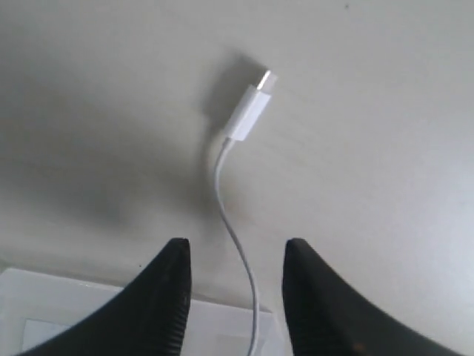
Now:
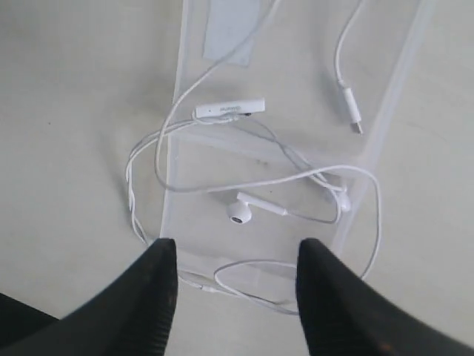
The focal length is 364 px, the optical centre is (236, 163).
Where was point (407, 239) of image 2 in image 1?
out of view
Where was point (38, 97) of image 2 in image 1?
out of view
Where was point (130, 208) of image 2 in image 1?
out of view
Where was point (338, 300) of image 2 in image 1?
on the gripper
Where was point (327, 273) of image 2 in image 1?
on the gripper
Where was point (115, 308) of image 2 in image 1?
on the gripper
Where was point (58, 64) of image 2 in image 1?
out of view
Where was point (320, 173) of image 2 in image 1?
out of view
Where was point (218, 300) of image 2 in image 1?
out of view
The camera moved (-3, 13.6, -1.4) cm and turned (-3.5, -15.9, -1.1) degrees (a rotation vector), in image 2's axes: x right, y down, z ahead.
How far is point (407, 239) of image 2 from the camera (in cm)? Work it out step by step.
In image 1: out of view, so can't triangulate
Depth ≈ 22.1 cm
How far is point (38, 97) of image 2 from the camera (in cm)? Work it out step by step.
In image 1: out of view, so can't triangulate
Depth ≈ 23.0 cm
